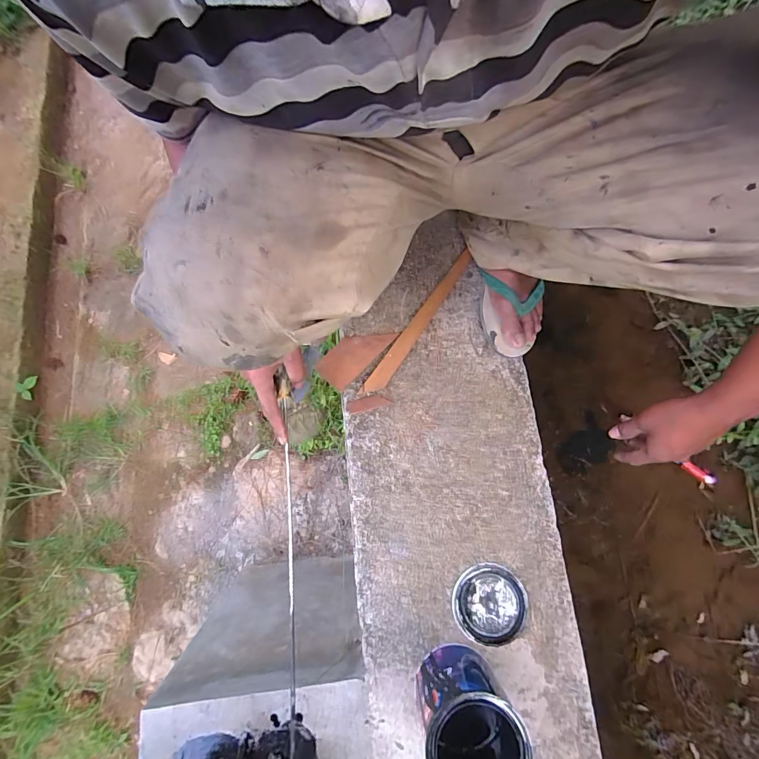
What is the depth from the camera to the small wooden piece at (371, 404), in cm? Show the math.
Edge pixels: (346, 410), (389, 400)
Actual size parallel to the image plane ≈ 6.8 cm
Apparent size = √((389 - 346)² + (410 - 400)²) = 44 px
Focal length ≈ 390 px
Depth = focal length · actual size / apparent size = 390 · 6.8 / 44 = 60.3 cm
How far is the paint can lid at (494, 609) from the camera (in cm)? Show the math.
Edge pixels: (489, 563), (489, 646)
Actual size parallel to the image plane ≈ 11.5 cm
Apparent size = 646 - 563 = 83 px
Depth = focal length · actual size / apparent size = 390 · 11.5 / 83 = 54.0 cm
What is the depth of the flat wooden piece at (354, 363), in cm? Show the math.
Edge pixels: (338, 391), (398, 333)
Actual size parallel to the image plane ≈ 13.3 cm
Apparent size = √((398 - 338)² + (391 - 333)²) = 83 px
Depth = focal length · actual size / apparent size = 390 · 13.3 / 83 = 62.5 cm
